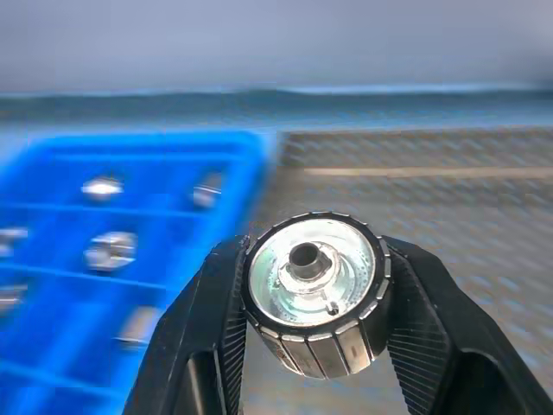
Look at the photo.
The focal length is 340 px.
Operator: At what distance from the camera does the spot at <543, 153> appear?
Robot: About 27.6 cm.
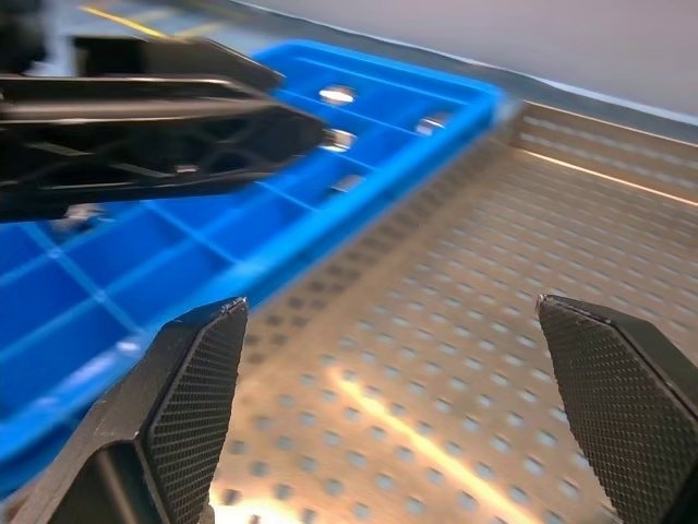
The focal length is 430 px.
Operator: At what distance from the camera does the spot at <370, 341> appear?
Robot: About 24.5 cm.
